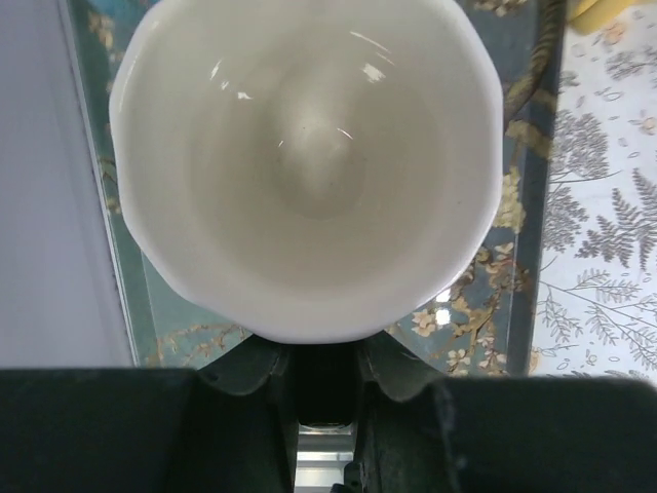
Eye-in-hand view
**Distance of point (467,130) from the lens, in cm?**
approximately 8.7 cm

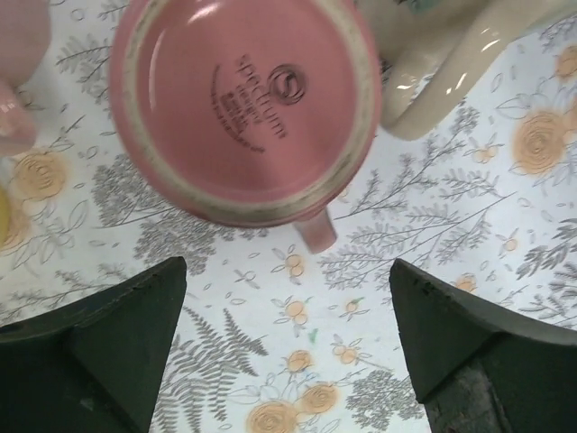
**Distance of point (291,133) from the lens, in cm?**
approximately 11.2 cm

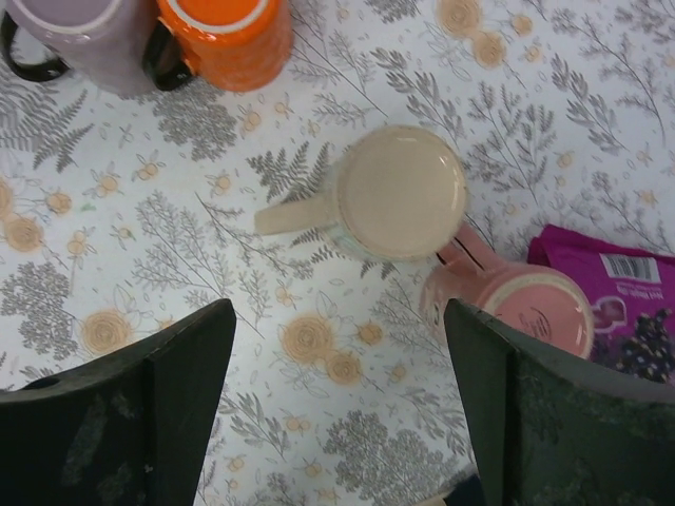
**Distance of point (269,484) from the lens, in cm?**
approximately 37.0 cm

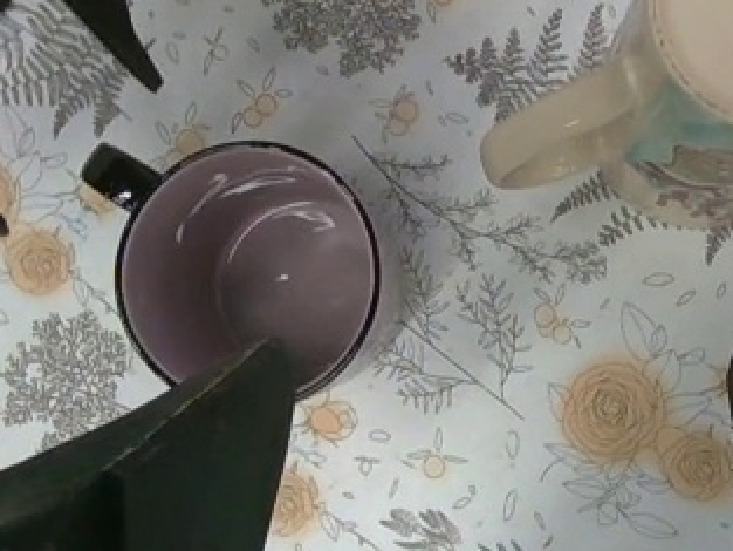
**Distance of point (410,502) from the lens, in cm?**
approximately 38.3 cm

